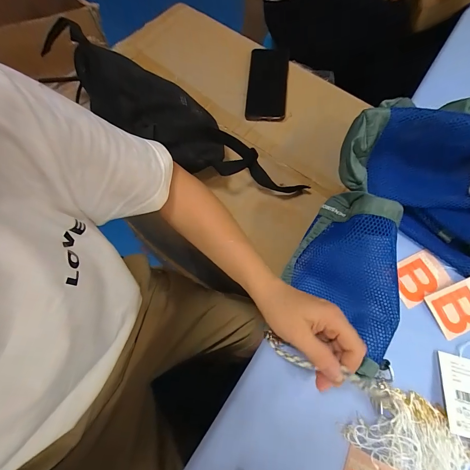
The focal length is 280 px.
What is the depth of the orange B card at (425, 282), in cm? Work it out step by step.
Edges: (400, 299), (446, 270)
Real size ≈ 7.0 cm
Size in the image = √((446 − 400)² + (299 − 270)²) = 54 px
Distance from the camera = focal length × real size / size in the image = 280 × 7.0 / 54 = 36.3 cm
